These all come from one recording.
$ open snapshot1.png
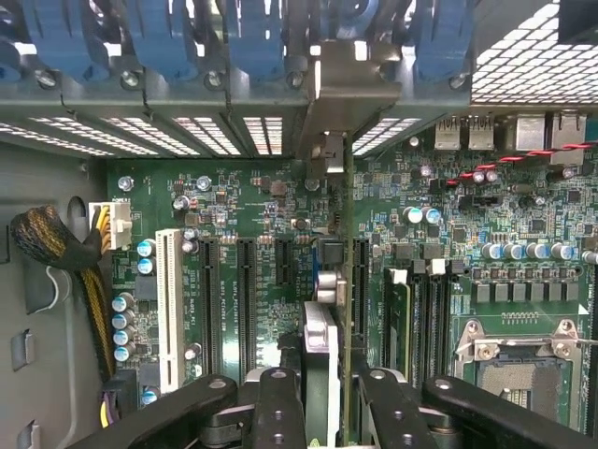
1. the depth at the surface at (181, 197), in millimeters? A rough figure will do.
197 mm
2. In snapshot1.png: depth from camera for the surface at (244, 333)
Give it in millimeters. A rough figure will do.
205 mm
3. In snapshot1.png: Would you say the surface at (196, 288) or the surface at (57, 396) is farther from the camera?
the surface at (196, 288)
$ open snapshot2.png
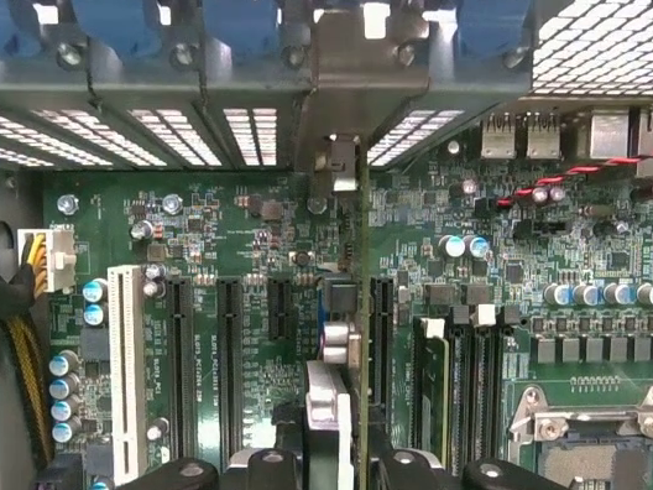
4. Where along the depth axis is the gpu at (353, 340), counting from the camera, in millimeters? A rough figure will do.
136 mm
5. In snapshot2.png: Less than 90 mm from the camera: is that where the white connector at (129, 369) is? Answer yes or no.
no
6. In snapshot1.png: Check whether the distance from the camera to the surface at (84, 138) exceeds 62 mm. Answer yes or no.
yes
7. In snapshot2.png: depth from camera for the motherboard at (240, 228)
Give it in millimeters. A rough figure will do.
198 mm
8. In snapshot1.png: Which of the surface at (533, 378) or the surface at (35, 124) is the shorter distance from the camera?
the surface at (35, 124)
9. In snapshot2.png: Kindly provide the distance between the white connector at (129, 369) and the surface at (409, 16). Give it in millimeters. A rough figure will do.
156 mm
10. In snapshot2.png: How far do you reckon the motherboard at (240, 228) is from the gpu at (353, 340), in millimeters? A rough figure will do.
83 mm
